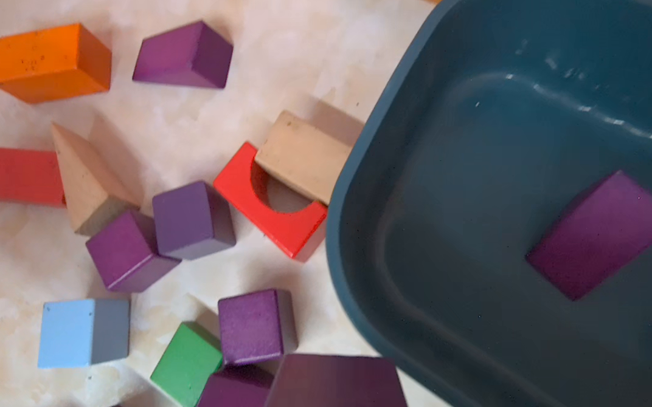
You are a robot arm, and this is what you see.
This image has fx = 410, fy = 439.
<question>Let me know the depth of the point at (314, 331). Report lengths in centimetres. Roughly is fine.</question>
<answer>Roughly 21 cm.</answer>
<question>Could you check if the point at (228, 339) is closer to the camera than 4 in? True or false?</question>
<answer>false</answer>
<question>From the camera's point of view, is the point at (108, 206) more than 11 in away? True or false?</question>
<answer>false</answer>
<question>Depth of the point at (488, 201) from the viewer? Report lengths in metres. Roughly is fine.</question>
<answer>It's 0.21 m away.</answer>
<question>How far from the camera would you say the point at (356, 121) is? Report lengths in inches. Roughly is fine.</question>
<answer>It's roughly 9 in from the lens.</answer>
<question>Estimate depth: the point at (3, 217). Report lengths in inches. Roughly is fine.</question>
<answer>I'd say 10 in.</answer>
